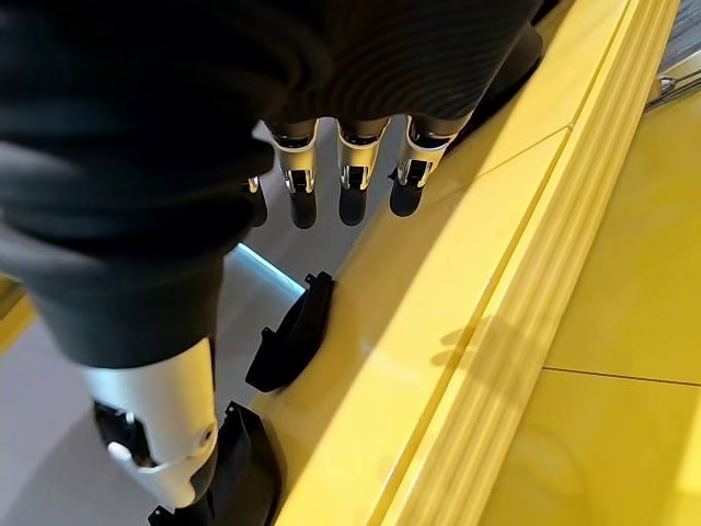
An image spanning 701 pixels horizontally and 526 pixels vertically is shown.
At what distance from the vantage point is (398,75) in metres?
0.075

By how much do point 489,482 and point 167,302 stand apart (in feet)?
0.575

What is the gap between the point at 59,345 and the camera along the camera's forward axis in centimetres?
6.2

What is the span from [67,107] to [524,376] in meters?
0.202

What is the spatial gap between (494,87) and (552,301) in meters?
0.298

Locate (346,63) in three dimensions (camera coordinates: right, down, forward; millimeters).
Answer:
(3, -43, 69)

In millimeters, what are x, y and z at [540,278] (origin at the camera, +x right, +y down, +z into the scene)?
(114, 0, 191)

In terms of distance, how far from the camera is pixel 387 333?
11.15 inches

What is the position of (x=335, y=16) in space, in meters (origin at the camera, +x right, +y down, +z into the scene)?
(0.000, -0.042, 0.056)

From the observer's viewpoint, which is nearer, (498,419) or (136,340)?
(136,340)

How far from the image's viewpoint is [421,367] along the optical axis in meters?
0.208

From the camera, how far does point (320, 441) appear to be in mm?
273

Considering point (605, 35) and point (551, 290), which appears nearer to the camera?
point (551, 290)

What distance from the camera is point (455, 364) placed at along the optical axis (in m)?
0.188

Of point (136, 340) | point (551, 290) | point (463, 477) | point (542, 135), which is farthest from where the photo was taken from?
point (542, 135)

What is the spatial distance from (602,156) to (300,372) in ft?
1.225

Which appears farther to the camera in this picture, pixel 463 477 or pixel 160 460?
pixel 463 477

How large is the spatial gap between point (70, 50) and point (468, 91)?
0.079 metres

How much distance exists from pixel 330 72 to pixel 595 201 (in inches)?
8.29

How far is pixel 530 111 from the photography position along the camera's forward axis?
30.0 centimetres

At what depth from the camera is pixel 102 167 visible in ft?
0.149

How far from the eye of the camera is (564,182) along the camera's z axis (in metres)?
0.206

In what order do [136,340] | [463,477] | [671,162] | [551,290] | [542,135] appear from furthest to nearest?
[671,162]
[542,135]
[551,290]
[463,477]
[136,340]
